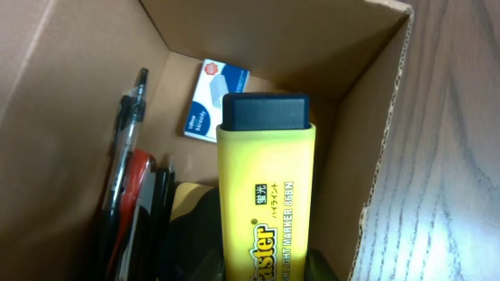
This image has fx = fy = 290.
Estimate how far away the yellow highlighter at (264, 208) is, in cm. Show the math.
True span ≈ 2.3 cm
Opposite edges: (221, 208), (309, 208)
Span in pixels = 309 − 221 = 88 px
Distance = focal length × true span / span in pixels = 290 × 2.3 / 88 = 7.6 cm
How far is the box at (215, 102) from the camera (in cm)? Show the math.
True span ≈ 5.4 cm
Opposite edges: (205, 140), (227, 64)
Span in pixels = √((227 − 205)² + (140 − 64)²) = 79 px
Distance = focal length × true span / span in pixels = 290 × 5.4 / 79 = 19.8 cm
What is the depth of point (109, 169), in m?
0.177
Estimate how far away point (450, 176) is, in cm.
20.3
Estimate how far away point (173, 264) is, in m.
0.163
